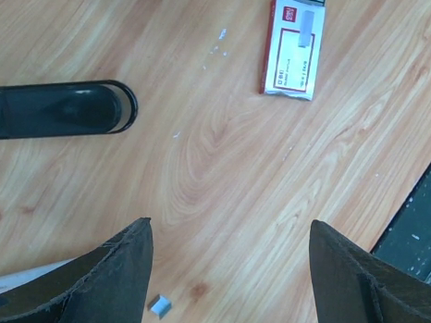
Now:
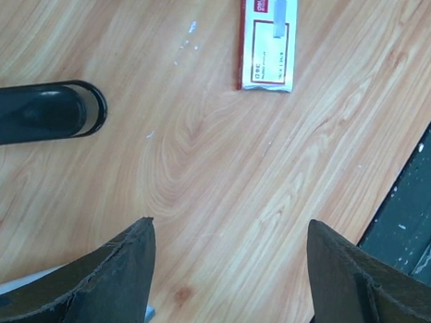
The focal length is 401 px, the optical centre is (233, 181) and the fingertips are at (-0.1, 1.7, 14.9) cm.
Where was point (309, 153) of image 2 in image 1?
[328, 159]
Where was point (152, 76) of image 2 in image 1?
[181, 79]
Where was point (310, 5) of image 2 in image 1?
[336, 18]
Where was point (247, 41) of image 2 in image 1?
[273, 47]
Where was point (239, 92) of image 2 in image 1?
[263, 97]
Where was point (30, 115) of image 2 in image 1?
[69, 111]
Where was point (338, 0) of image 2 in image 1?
[363, 14]
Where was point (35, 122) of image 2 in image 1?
[73, 118]
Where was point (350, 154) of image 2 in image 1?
[368, 162]
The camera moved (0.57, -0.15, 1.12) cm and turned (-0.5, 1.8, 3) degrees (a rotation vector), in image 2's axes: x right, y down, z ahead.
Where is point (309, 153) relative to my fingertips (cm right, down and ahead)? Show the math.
Same point in image 1: (328, 159)
Lens distortion: small
Corrected for the turn = (328, 159) rotated by (0.5, -1.8, -3) degrees = (313, 151)
Disparity in x = 313 - 309 = 4 px, too small to triangulate
Estimated depth: about 31.9 cm
Right of the camera = (x - centre x) * depth / focal length = (309 - 233) * 31.9 / 401 = 6.0 cm
Down from the camera = (y - centre y) * depth / focal length = (153 - 181) * 31.9 / 401 = -2.2 cm
Offset = (right, down, depth) - fingertips = (6.0, -2.2, 31.9) - (-0.1, 1.7, 14.9) = (6.1, -3.9, 17.0) cm
Between the fingers? no
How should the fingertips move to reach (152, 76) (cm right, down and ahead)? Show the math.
Same point in image 1: (181, 79)
Lens distortion: small
Corrected for the turn = (181, 79) rotated by (0.5, -1.8, -3) degrees = (163, 78)
Disparity in x = 163 - 152 = 11 px
Pixels from centre = 163 - 233 = -70 px
Depth = (focal length * move right - pixels from centre * move ahead) / disparity = (401 * 0.57 - (-70) * 1.12) / 11 = (228.57 - (-78.4)) / 11 = 306.97 / 11 = 27.9 cm
Right of the camera = (x - centre x) * depth / focal length = (152 - 233) * 27.9 / 401 = -5.6 cm
Down from the camera = (y - centre y) * depth / focal length = (76 - 181) * 27.9 / 401 = -7.3 cm
Offset = (right, down, depth) - fingertips = (-5.6, -7.3, 27.9) - (-0.1, 1.7, 14.9) = (-5.5, -9.0, 13.0) cm
Between the fingers? no
